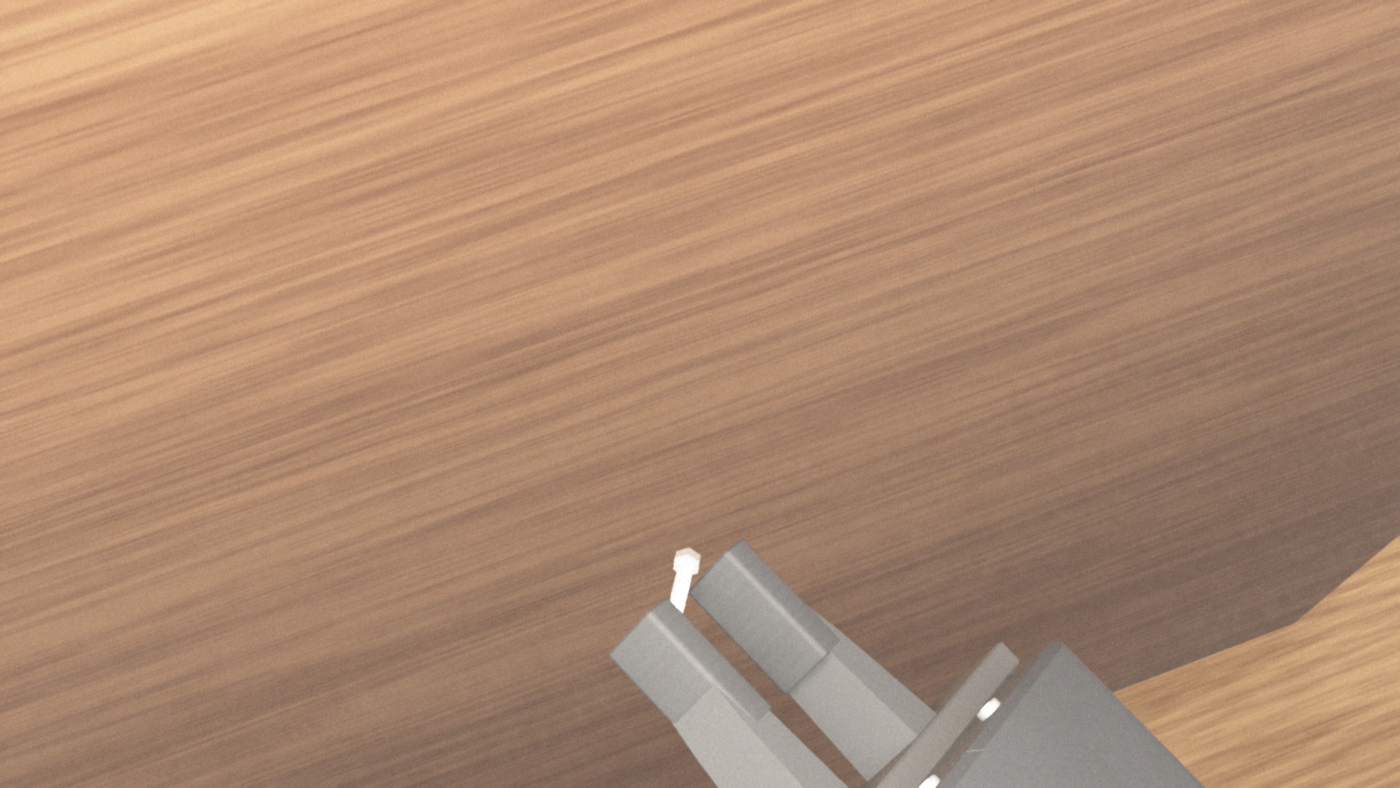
The vector from the bolt at pixel (685, 571) to the point at (1096, 710) has a length of 8cm.
Depth-wise, of the point at (96, 222) and the point at (41, 662), the nearer is the point at (96, 222).
The bolt at pixel (685, 571) sits 39cm from the camera.
Seen from the camera, the point at (1096, 710) lies at a depth of 39cm.
The scene depth at the point at (796, 606) is 40cm.
